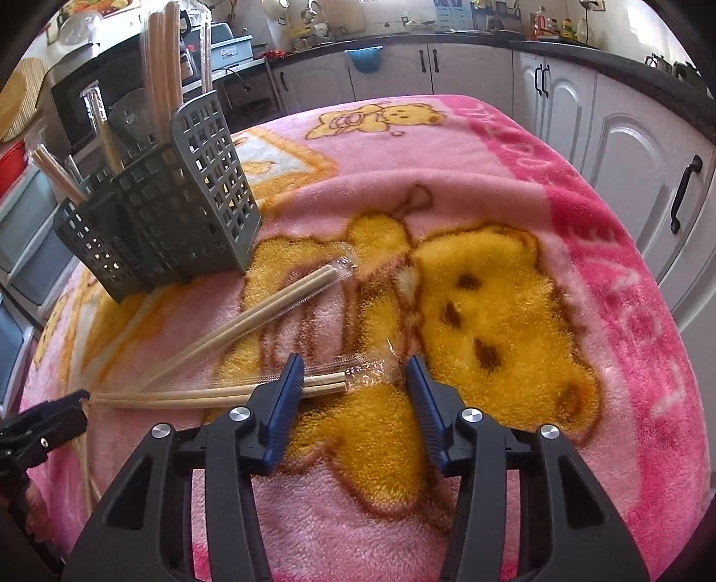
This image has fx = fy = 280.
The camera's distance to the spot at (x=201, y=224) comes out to 0.154 m.
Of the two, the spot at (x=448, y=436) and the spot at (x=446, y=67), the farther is the spot at (x=446, y=67).
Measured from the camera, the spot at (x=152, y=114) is 0.093 m away.
